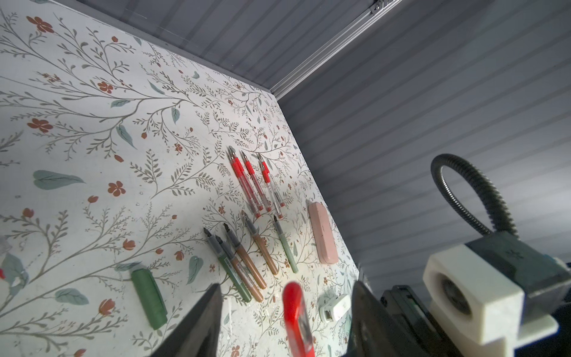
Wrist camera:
Query: Is the gripper going to be short of the smooth mustard-brown plastic pen at [241, 250] even after moving 300 mm in the direction it points?
A: Yes B: No
Result: B: No
Query: To get my fingers lined up with the smooth mustard-brown plastic pen at [241, 250], which way and how far do I move sideways?
A: 71 mm left B: 71 mm right
Result: A: 71 mm left
